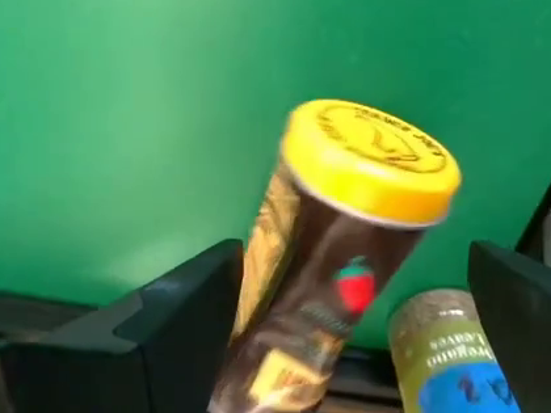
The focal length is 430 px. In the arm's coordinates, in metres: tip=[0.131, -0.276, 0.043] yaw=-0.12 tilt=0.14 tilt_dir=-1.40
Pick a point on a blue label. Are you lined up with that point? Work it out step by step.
Blue label: at (467, 392)
Spot straight below the gripper: (327, 176)
Offset right in the image: about 0.040 m
Offset up in the image: about -0.051 m
Image right, in the arm's axes = (cos(yaw), sin(yaw)) = (cos(-0.12), sin(-0.12)) = (0.993, -0.120)
Image up, in the arm's axes = (-sin(yaw), cos(yaw)) = (0.120, 0.993)
Move = offset right * image right + offset up * image up = 0.040 * (0.993, -0.120) + (-0.051) * (0.120, 0.993) = (0.034, -0.055) m
Target = tip + move = (0.131, -0.276) + (0.034, -0.055) = (0.165, -0.331) m
Distance to move = sqrt(0.034^2 + (-0.055)^2) = 0.065 m
Lined up (within 0.02 m)? 0.065 >= 0.02, so no
